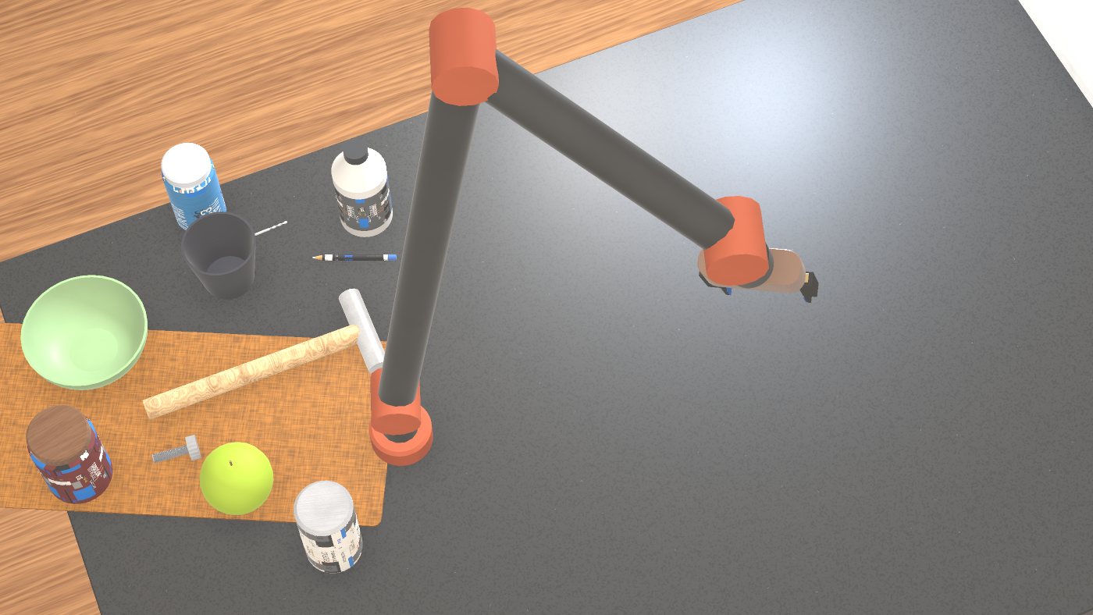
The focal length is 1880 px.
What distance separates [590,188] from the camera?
7.912 feet

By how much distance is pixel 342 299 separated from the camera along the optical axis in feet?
7.57

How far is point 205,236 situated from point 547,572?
59.9cm

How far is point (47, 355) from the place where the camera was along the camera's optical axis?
227.8cm

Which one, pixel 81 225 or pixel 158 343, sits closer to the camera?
pixel 158 343

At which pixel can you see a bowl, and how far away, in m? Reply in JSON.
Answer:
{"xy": [84, 332], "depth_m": 2.307}

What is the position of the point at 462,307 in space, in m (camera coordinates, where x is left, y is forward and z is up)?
(0.104, 2.328, 0.000)

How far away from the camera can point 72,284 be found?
2290 mm

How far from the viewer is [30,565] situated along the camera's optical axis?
2.83 m

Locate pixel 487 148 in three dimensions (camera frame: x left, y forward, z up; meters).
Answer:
(0.077, 2.442, 0.207)

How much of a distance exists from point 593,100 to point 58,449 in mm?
837

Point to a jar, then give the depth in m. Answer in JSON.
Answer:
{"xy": [191, 183], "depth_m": 2.280}

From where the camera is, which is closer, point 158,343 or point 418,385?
point 418,385

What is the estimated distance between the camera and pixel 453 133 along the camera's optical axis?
164.7 cm

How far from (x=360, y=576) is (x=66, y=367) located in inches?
17.91

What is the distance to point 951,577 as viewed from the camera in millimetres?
2153

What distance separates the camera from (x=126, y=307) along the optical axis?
2.30 m

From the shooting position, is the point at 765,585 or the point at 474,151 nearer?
the point at 765,585

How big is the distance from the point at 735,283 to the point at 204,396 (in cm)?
80.7
